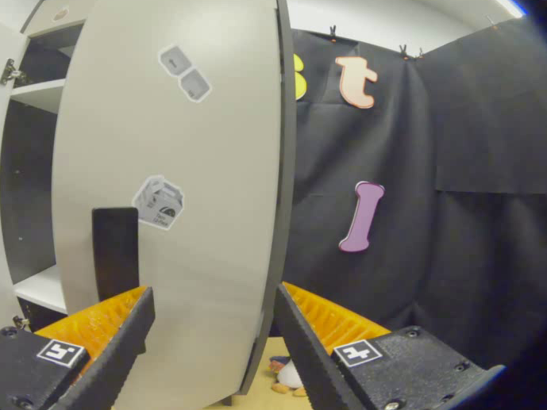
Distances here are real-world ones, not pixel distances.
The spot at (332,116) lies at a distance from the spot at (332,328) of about 88.6 cm.
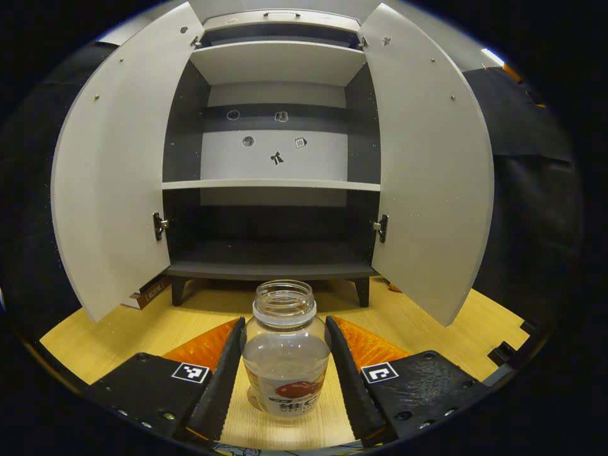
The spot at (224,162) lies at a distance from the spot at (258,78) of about 35.7 cm.
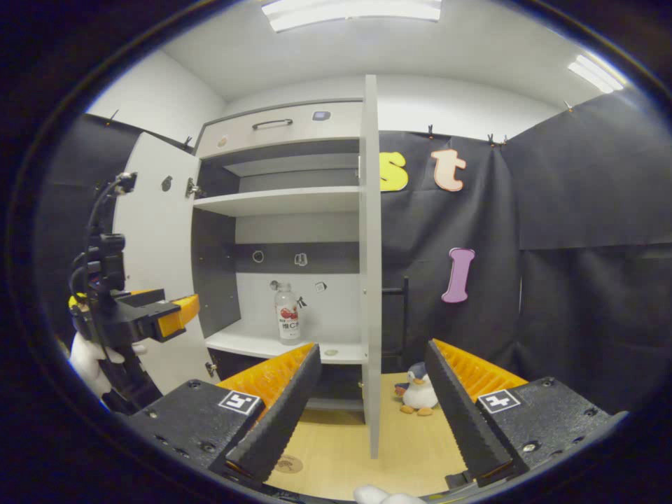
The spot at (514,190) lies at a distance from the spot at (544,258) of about 42.4 cm.
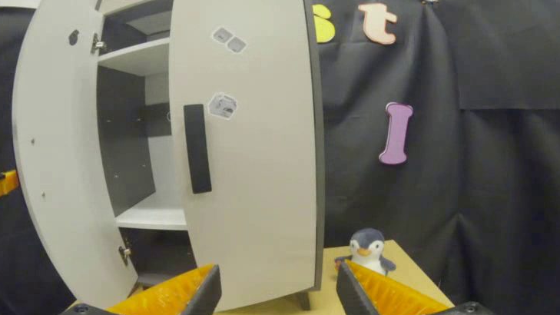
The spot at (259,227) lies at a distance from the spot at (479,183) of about 101.9 cm.
